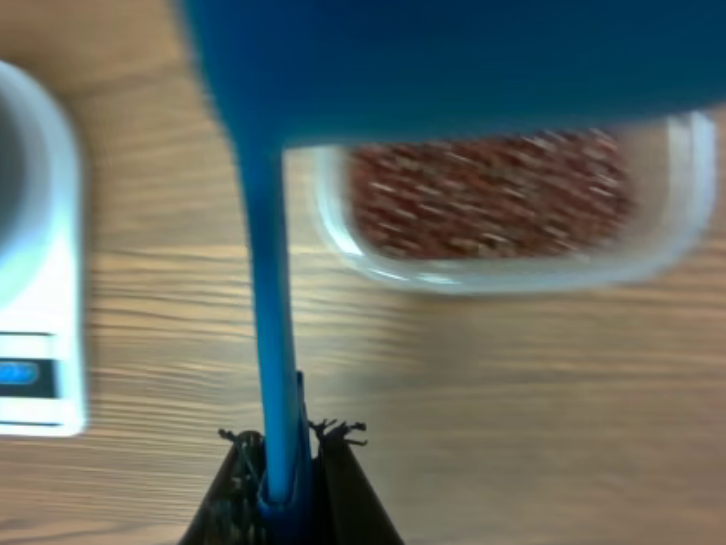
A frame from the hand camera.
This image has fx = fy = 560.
### What is the direct line distance between pixel (687,429) and pixel (498,319), in cm? A rough figure will do.
11

### Work out how far pixel (498,319) is from the camera's viewpoint. Answer in cm. A rough figure will do.
31

### Where along the depth axis is pixel (90,66), counting from the camera, in cm? A rough figure will do.
32

### Depth reading at pixel (412,189), in cm? A rough figure will do.
26

